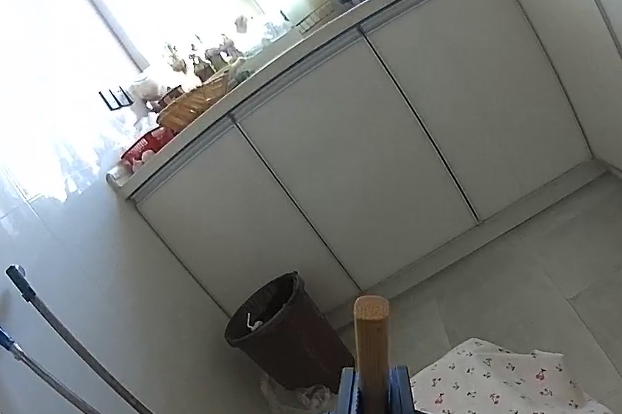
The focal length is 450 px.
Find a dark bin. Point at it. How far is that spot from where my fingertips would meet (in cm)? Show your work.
Where the fingertips would meet: pixel (379, 397), depth ≈ 12.9 cm
Dark bin: pixel (295, 345), depth ≈ 110.3 cm
Forward = object depth - fingertip depth = 110.3 - 12.9 = 97.4 cm
Right of the fingertips ≈ -19.9 cm
Down from the fingertips ≈ 14.3 cm
Total distance = √(forward² + right² + down²) = √(97.4² + (-19.9)² + 14.3²) = 100.4 cm
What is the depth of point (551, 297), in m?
1.014
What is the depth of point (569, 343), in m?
0.874
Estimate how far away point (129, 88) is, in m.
1.429
